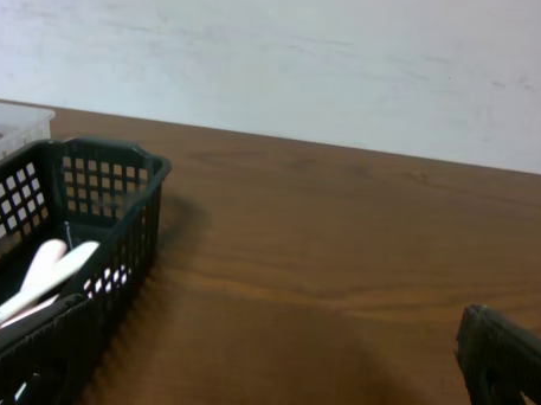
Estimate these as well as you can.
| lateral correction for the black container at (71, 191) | left |
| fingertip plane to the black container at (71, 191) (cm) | 26.2 |
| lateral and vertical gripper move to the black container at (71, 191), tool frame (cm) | left: 19.8; down: 8.3 |
